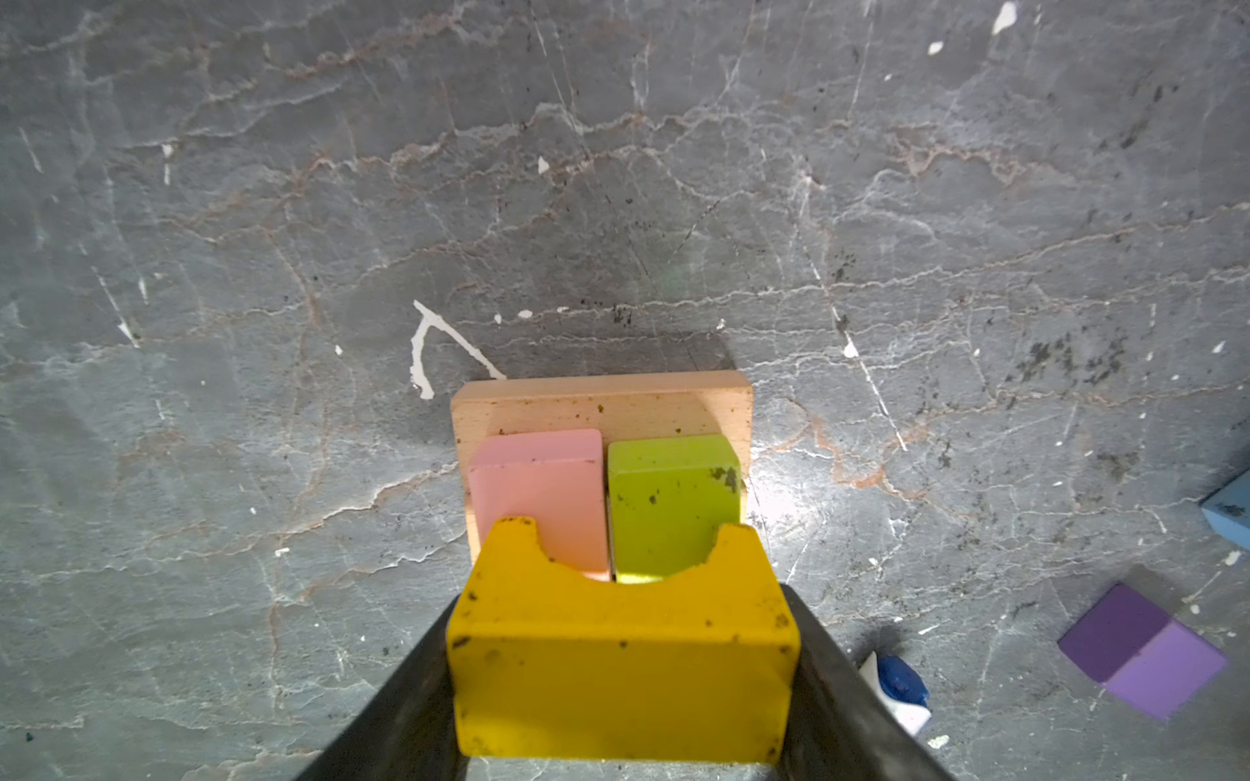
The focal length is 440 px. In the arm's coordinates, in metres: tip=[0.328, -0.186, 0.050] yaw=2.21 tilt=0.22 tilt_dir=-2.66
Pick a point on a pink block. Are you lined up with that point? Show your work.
Pink block: pixel (536, 476)
Spot straight below the gripper: (620, 622)
Gap right in the image ≈ -0.018 m
Gap up in the image ≈ 0.027 m
Image right, in the arm's axes = (cos(yaw), sin(yaw)) = (cos(2.21), sin(2.21)) = (-0.597, 0.803)
Image up, in the arm's axes = (-sin(yaw), cos(yaw)) = (-0.803, -0.597)
Move = gap right · image right + gap up · image up = -0.018 · (-0.597, 0.803) + 0.027 · (-0.803, -0.597) = (-0.011, -0.031) m
Goal = tip + move = (0.328, -0.186) + (-0.011, -0.031) = (0.317, -0.217) m
Distance to move = √((-0.011)² + (-0.031)²) = 0.033 m
Lined up (within 0.02 m)? 0.033 ≥ 0.02, so no
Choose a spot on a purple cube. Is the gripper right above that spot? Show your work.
Purple cube: pixel (1135, 649)
Spot straight below the gripper: (620, 622)
Gap right in the image ≈ 0.162 m
Gap up in the image ≈ -0.042 m
Image right, in the arm's axes = (cos(yaw), sin(yaw)) = (cos(2.21), sin(2.21)) = (-0.597, 0.803)
Image up, in the arm's axes = (-sin(yaw), cos(yaw)) = (-0.803, -0.597)
Move = gap right · image right + gap up · image up = 0.162 · (-0.597, 0.803) + (-0.042) · (-0.803, -0.597) = (-0.063, 0.155) m
Goal = tip + move = (0.328, -0.186) + (-0.063, 0.155) = (0.265, -0.031) m
Distance to move = √((-0.063)² + 0.155²) = 0.167 m
Lined up (within 0.02 m)? 0.167 ≥ 0.02, so no
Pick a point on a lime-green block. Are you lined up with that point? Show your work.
Lime-green block: pixel (674, 481)
Spot straight below the gripper: (620, 622)
Gap right in the image ≈ 0.013 m
Gap up in the image ≈ 0.025 m
Image right, in the arm's axes = (cos(yaw), sin(yaw)) = (cos(2.21), sin(2.21)) = (-0.597, 0.803)
Image up, in the arm's axes = (-sin(yaw), cos(yaw)) = (-0.803, -0.597)
Move = gap right · image right + gap up · image up = 0.013 · (-0.597, 0.803) + 0.025 · (-0.803, -0.597) = (-0.028, -0.004) m
Goal = tip + move = (0.328, -0.186) + (-0.028, -0.004) = (0.300, -0.190) m
Distance to move = √((-0.028)² + (-0.004)²) = 0.028 m
Lined up (within 0.02 m)? 0.028 ≥ 0.02, so no
